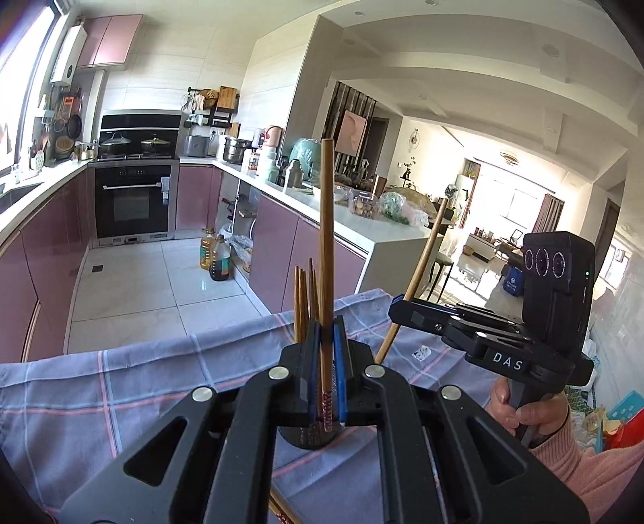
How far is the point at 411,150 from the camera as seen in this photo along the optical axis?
444.7 centimetres

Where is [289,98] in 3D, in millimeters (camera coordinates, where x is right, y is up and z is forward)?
(-261, 1207, 1559)

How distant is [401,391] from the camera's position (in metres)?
0.07

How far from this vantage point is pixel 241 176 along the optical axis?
1496 mm

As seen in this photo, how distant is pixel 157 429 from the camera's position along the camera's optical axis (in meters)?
0.04

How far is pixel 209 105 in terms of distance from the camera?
2050 mm

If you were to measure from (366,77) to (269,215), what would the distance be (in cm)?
263.1

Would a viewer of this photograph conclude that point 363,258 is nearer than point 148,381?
No

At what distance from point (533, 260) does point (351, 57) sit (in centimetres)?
321.1

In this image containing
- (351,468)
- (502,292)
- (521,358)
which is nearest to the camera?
(521,358)

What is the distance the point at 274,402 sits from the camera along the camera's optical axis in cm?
6.8

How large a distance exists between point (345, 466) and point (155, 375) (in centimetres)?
27.3

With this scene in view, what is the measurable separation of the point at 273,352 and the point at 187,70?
2864 millimetres

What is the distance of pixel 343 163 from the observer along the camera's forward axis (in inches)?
147.42

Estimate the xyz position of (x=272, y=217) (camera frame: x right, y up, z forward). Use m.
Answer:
(-0.275, 0.229, 1.272)

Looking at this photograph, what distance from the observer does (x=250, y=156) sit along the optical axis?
1.73m

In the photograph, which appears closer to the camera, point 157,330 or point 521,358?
point 521,358
